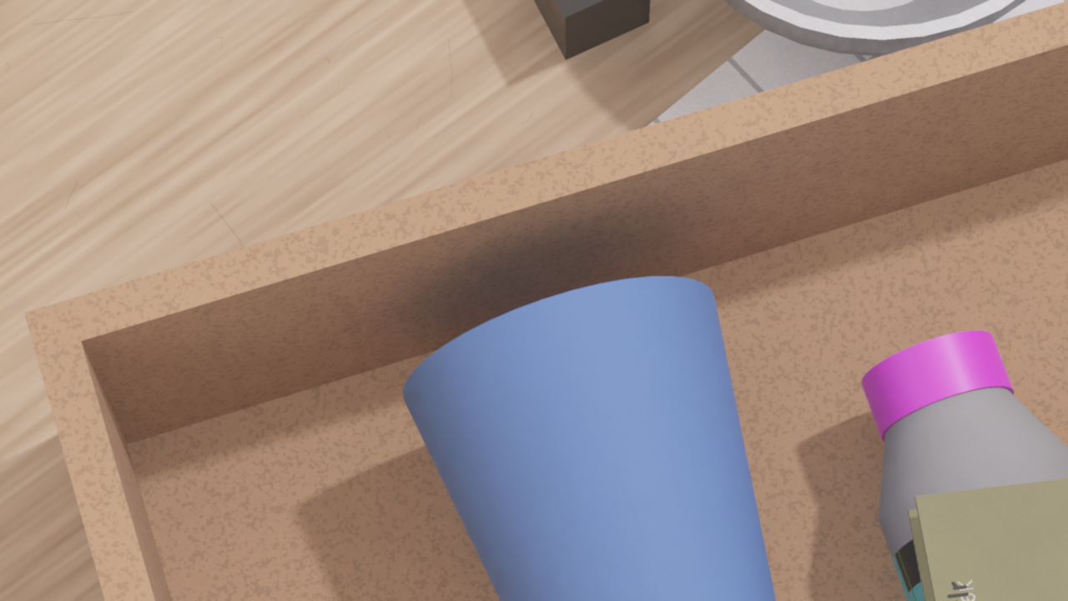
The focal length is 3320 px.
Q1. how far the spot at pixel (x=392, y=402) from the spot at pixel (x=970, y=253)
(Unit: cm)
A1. approximately 13.4cm

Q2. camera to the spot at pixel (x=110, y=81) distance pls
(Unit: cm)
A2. approximately 76.8cm

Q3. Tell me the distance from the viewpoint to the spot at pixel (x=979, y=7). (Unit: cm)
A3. approximately 72.2cm

